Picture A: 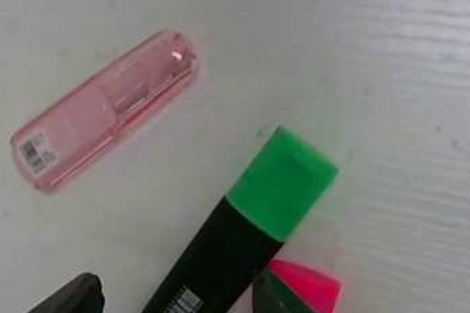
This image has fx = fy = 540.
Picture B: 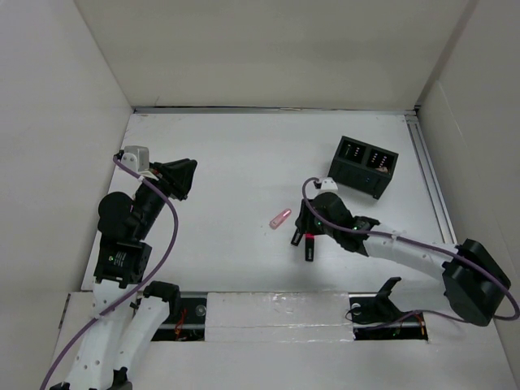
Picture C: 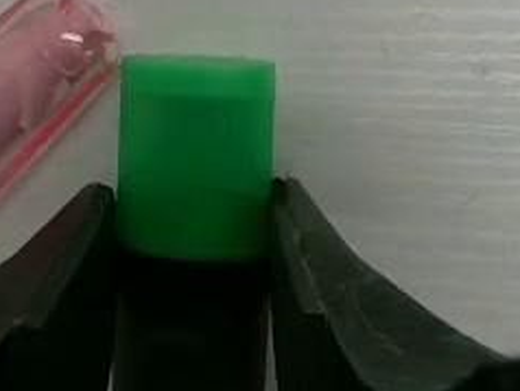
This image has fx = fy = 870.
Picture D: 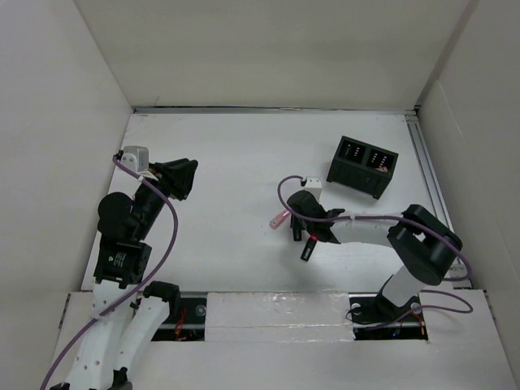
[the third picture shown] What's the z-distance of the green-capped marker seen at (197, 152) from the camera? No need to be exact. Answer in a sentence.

The camera is 0.13 m from the green-capped marker seen at (197, 152).

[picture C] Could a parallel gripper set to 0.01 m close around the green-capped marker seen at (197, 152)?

No

